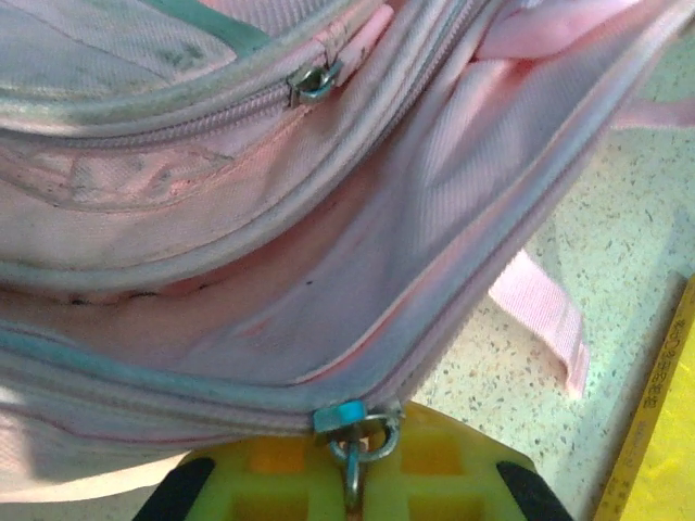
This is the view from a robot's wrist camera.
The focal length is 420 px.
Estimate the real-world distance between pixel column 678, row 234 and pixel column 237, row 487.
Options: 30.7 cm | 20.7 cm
30.7 cm
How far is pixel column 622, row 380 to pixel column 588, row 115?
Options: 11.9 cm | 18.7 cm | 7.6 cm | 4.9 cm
18.7 cm
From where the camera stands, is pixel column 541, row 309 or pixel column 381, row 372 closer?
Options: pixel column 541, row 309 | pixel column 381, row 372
pixel column 381, row 372
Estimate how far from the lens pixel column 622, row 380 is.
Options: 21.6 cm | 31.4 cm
21.6 cm
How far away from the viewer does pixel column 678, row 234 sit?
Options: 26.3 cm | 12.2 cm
26.3 cm
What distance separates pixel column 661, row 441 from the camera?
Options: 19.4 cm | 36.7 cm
19.4 cm
